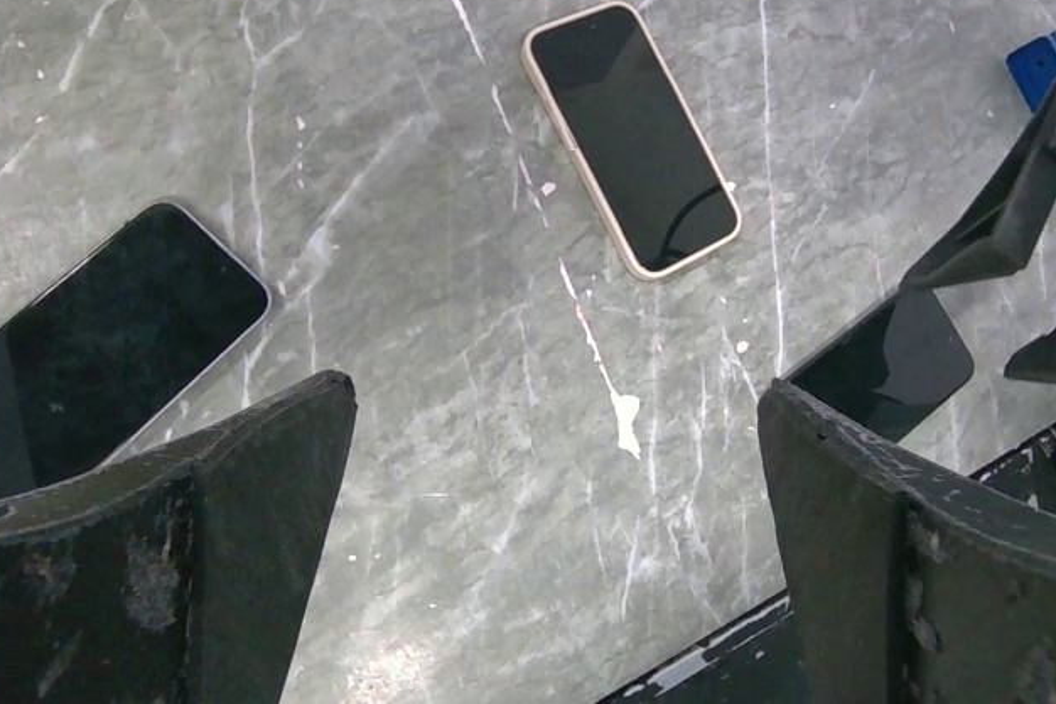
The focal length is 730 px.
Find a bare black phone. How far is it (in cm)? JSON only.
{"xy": [95, 357], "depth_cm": 30.8}
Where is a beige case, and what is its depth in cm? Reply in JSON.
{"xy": [533, 70], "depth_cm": 39.3}
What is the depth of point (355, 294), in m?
0.35
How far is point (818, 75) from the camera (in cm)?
46.5
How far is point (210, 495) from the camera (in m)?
0.09
